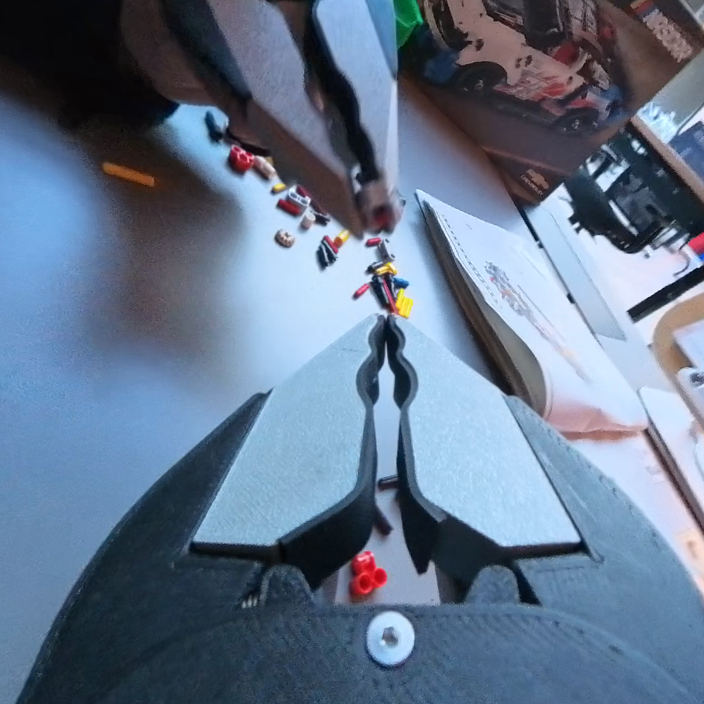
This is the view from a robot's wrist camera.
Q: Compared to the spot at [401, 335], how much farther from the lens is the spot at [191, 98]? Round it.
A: 0.11 m
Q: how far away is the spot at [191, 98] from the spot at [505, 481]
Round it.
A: 0.25 m
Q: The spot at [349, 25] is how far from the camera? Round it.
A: 0.17 m
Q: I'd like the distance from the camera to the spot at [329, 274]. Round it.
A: 0.28 m
